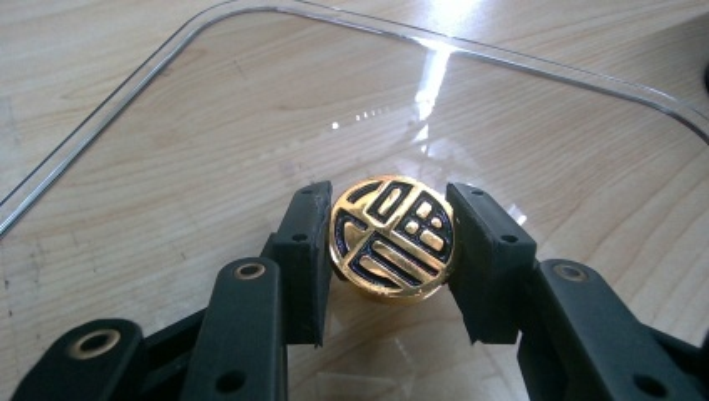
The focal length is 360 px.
**What's nearer the camera in this picture, the round gold-and-black knob at pixel (393, 239) or the point at (311, 89)?**
The round gold-and-black knob at pixel (393, 239)

**So how far is the point at (164, 84) from the round gold-and-black knob at pixel (393, 239) (centimetres)?**
13.2 cm

**From the camera's point of view, is the point at (260, 303) or the point at (440, 159) farther away?**
The point at (440, 159)

**what depth is the point at (373, 151) at
In centimetres, please.**
14.4 cm

**Distance of the point at (278, 116) from the lens (centimetres)?**
15.1 cm

**Need depth of the point at (164, 84) from the camera. In centimetres, please.**
15.8 cm

